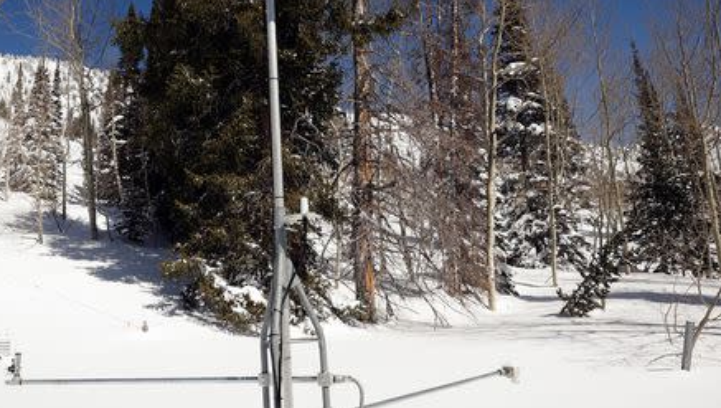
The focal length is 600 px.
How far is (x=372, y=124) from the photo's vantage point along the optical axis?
12.5m

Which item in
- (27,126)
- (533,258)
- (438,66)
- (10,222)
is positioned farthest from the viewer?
(27,126)

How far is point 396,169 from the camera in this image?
1227cm

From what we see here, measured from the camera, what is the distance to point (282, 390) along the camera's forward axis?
2.89 m

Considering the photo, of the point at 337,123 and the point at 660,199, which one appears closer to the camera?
the point at 337,123

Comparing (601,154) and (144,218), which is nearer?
(144,218)

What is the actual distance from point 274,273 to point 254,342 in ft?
27.2

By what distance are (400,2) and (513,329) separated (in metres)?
6.72

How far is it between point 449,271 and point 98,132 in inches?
698

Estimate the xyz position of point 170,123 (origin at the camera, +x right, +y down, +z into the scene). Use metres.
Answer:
(-3.64, -1.56, 11.12)

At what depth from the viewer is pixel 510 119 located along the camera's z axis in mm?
26575

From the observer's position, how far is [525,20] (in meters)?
19.2

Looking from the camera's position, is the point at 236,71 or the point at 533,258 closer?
the point at 236,71

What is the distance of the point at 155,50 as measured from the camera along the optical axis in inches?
447

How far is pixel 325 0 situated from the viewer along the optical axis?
11420 millimetres

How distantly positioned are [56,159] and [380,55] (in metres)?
32.9

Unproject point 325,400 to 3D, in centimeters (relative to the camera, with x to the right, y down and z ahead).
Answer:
(-18, 94, 292)

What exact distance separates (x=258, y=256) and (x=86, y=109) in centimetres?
919

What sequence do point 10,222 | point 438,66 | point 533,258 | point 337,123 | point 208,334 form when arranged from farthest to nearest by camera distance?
1. point 533,258
2. point 10,222
3. point 438,66
4. point 337,123
5. point 208,334

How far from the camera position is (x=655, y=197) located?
31.4 metres

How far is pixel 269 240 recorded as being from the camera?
1103 cm

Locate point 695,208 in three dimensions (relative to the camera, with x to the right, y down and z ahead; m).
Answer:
(14.22, 0.16, 29.20)

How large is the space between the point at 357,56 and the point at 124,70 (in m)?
5.24
